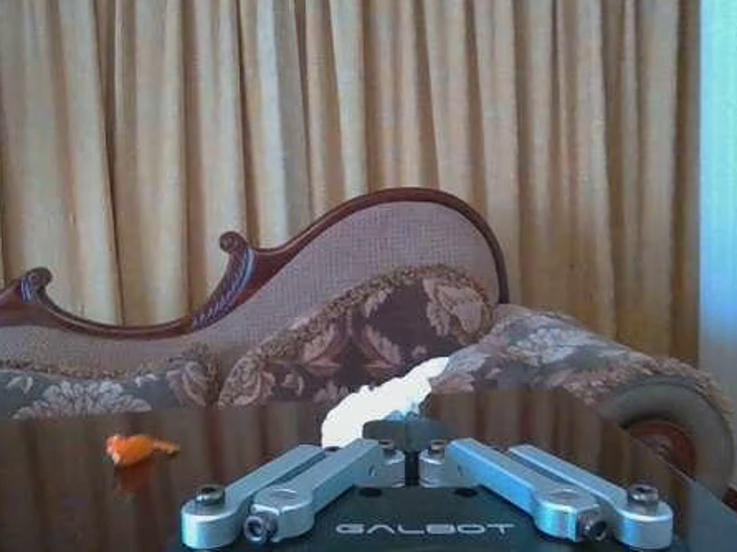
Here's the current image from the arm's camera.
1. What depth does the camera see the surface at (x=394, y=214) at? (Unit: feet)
6.3
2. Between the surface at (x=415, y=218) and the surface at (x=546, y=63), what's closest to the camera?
surface at (x=415, y=218)
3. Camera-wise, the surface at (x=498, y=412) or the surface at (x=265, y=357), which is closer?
surface at (x=498, y=412)
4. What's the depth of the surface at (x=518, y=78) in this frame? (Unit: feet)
8.1
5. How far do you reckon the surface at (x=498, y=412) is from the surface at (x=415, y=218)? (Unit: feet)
4.1
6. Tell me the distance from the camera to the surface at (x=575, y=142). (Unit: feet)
8.4
